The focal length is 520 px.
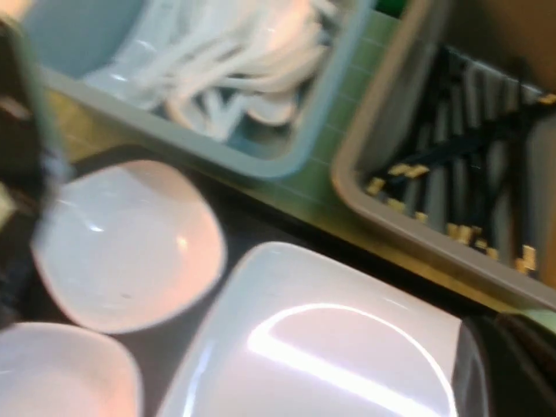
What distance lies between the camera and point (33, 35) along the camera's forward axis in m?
0.405

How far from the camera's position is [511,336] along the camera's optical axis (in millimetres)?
95

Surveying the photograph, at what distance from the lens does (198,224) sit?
0.417 meters

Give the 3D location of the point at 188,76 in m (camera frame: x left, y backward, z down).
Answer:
(0.076, -0.458, -0.113)

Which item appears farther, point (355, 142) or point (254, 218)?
point (254, 218)

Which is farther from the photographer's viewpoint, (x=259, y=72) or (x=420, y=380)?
(x=259, y=72)

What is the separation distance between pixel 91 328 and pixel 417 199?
0.288m

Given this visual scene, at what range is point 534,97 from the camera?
1.770 ft

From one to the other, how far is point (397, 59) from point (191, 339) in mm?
272

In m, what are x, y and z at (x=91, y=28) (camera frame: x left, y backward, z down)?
(0.158, -0.460, -0.153)

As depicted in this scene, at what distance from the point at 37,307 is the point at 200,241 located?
12.8 centimetres

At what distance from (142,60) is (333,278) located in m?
0.259

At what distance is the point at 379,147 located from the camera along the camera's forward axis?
0.468 meters

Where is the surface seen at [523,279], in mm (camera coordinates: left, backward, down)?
(-167, -351, 48)

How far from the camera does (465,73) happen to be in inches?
21.42

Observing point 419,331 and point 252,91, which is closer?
point 419,331

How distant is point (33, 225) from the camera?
15.75 inches

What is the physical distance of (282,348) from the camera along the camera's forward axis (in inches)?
15.69

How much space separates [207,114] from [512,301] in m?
0.298

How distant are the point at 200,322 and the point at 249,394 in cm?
6.5

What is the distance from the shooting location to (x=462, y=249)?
356 millimetres
